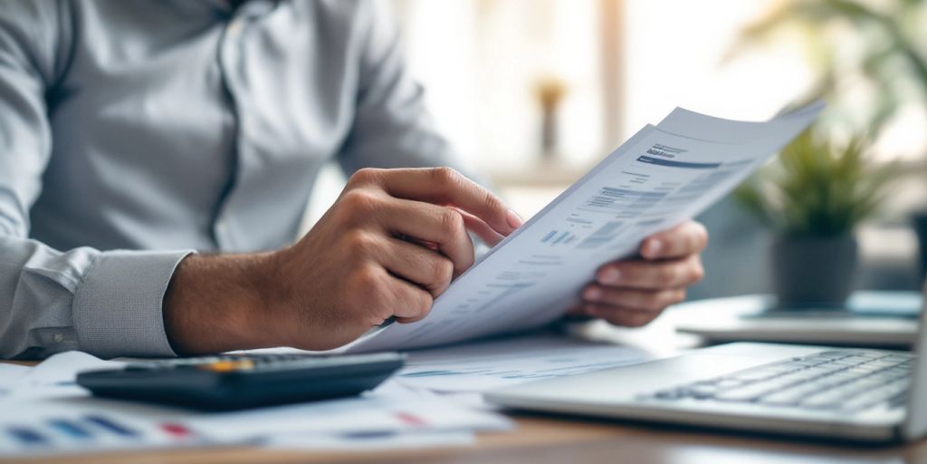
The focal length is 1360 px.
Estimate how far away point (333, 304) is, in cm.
77.7
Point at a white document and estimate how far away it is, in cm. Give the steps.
Location: (595, 227)
Edge pixels: (347, 349), (817, 104)
Apparent size = sqrt((817 - 347)**2 + (349 - 104)**2) = 530 px
True size ~ 32.5 cm
Distance = focal length * true size / apparent size = 1360 * 32.5 / 530 = 83.4 cm
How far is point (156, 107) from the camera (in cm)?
113.3
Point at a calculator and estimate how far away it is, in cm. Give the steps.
Location: (243, 378)
Edge pixels: (82, 386), (402, 363)
Apparent size = sqrt((402 - 82)**2 + (386 - 363)**2) = 321 px
True size ~ 14.9 cm
Distance = focal length * true size / apparent size = 1360 * 14.9 / 321 = 63.1 cm
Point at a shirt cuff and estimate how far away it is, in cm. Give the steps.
Location: (125, 304)
Edge pixels: (99, 355), (152, 252)
Apparent size = sqrt((152 - 99)**2 + (355 - 252)**2) = 116 px
True size ~ 7.0 cm
Distance = focal length * true size / apparent size = 1360 * 7.0 / 116 = 82.1 cm
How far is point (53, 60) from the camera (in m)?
1.096
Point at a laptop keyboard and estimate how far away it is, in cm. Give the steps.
Location: (811, 381)
Edge pixels: (650, 396), (910, 376)
Apparent size = sqrt((910 - 650)**2 + (396 - 376)**2) = 261 px
True size ~ 12.8 cm
Distance = focal length * true size / apparent size = 1360 * 12.8 / 261 = 66.7 cm
